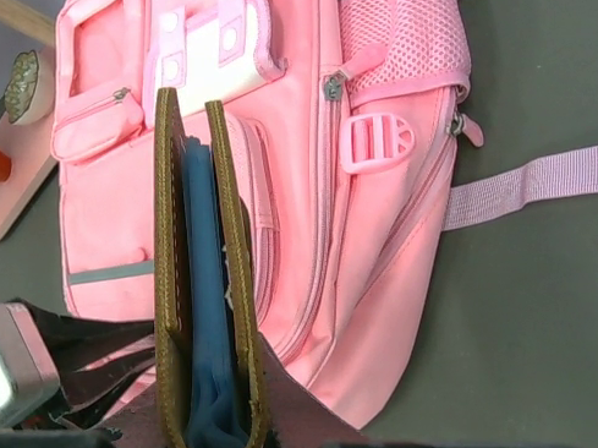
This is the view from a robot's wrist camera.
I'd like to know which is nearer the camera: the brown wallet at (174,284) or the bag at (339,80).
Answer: The brown wallet
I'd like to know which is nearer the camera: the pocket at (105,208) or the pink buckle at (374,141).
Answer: The pink buckle
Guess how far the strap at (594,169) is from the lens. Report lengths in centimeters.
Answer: 25.2 centimeters
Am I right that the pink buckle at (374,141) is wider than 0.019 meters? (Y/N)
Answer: Y
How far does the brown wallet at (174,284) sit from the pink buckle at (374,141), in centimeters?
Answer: 21.7 centimeters
